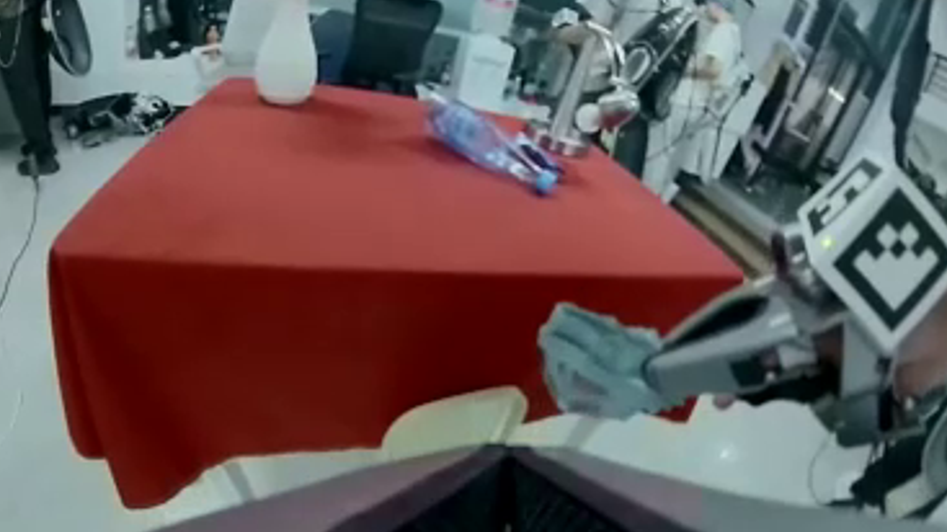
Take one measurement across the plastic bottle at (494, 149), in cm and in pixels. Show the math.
Physical span ≈ 21.9 cm
Edge pixels: (429, 106), (552, 188)
Span in pixels = √((552 - 429)² + (188 - 106)²) = 148 px
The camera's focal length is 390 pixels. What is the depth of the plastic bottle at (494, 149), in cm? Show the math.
Distance from the camera = focal length · physical span / span in pixels = 390 · 21.9 / 148 = 57.7 cm
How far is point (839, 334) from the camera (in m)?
0.157
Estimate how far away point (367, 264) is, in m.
0.309
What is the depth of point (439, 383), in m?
0.407
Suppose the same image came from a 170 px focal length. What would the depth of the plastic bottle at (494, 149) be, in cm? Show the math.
Distance from the camera = focal length · physical span / span in pixels = 170 · 21.9 / 148 = 25.2 cm
